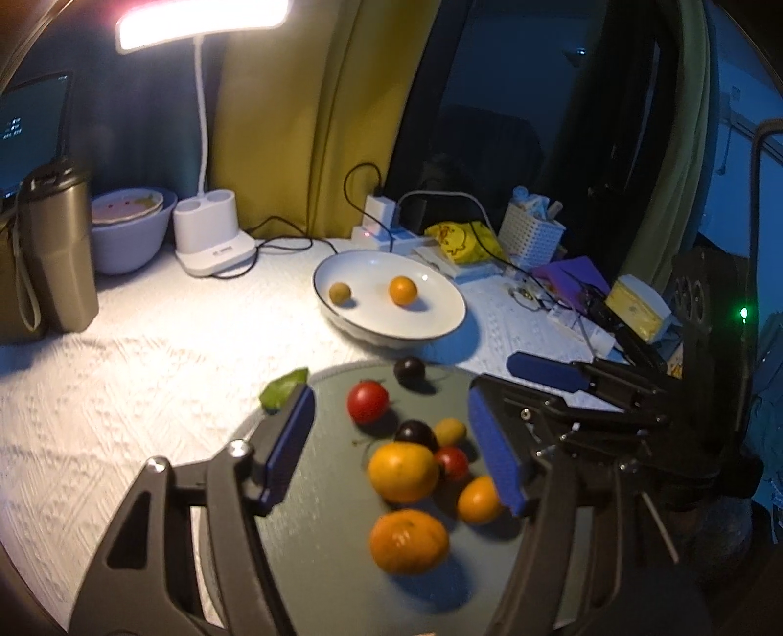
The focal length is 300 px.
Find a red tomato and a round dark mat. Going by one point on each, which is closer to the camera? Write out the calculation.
Red tomato: at (367, 401), depth: about 20.8 cm
Round dark mat: at (313, 548), depth: about 13.3 cm
Compare the depths: 13.3 < 20.8
Closer to the camera: round dark mat
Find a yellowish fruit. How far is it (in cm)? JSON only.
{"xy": [449, 431], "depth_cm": 20.5}
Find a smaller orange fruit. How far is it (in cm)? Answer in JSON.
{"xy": [478, 499], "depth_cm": 15.7}
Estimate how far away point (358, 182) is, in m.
0.428
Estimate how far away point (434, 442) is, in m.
0.200
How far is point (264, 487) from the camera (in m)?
0.064
